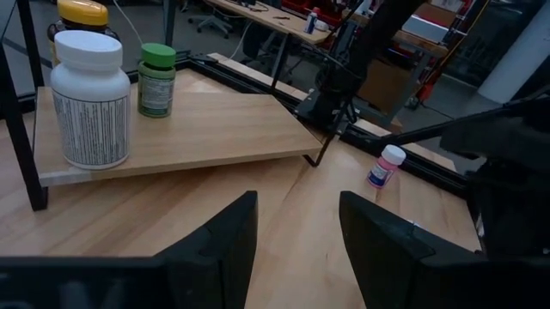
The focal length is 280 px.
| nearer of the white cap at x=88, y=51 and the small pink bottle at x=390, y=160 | white cap |
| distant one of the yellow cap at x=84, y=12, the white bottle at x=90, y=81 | yellow cap |
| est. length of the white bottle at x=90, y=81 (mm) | 135 |
